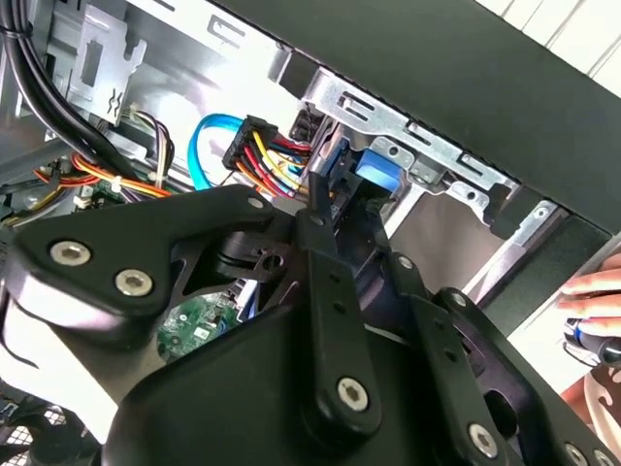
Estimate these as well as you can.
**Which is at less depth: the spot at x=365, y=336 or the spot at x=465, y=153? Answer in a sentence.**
Comparing the spot at x=365, y=336 and the spot at x=465, y=153, the smaller distance from the camera belongs to the spot at x=365, y=336.

